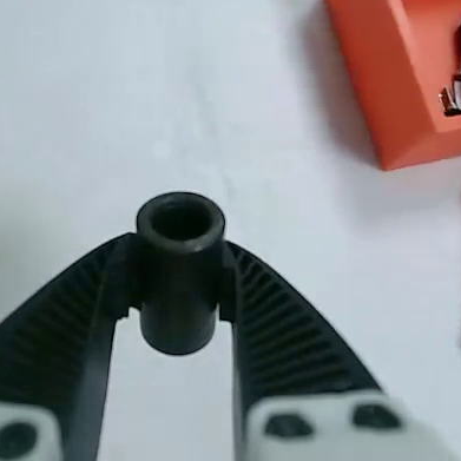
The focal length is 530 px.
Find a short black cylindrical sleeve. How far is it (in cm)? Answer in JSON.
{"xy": [180, 310], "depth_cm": 12.9}
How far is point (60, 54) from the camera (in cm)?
24.9
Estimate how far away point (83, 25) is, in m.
0.25
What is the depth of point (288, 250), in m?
0.23
